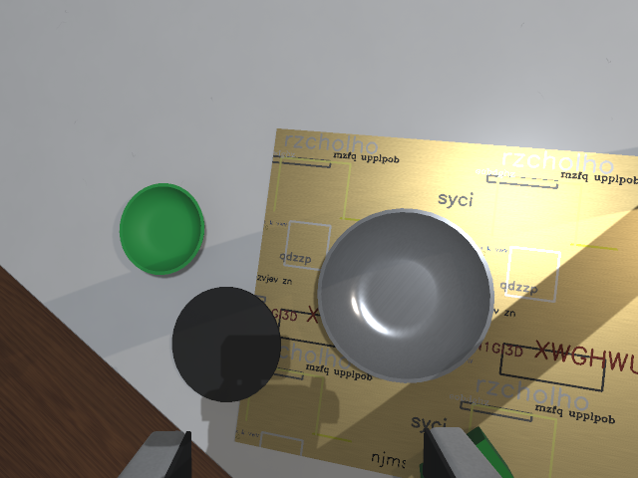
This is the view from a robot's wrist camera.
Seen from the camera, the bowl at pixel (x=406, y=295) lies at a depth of 36.4 centimetres.
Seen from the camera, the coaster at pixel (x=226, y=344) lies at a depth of 38.8 centimetres.
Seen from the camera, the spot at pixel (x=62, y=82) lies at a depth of 43.9 centimetres.
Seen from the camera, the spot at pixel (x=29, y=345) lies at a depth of 116.9 centimetres.
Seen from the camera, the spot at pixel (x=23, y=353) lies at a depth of 117.0 centimetres.
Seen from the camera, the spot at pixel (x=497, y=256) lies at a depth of 35.7 centimetres.
